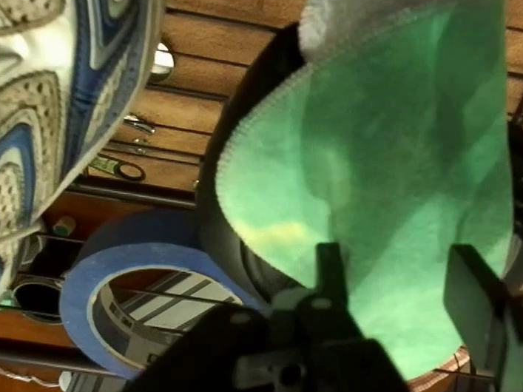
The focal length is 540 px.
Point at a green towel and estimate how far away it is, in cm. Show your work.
Pixel: (366, 155)
Endpoints: (284, 82), (511, 210)
Size in the image = √((511 − 284)² + (210 − 82)²) = 261 px
Actual size ≈ 8.5 cm
Depth = focal length × actual size / size in the image = 540 × 8.5 / 261 = 17.6 cm
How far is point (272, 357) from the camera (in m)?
0.117
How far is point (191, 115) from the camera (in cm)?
55.8
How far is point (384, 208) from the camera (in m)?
0.171
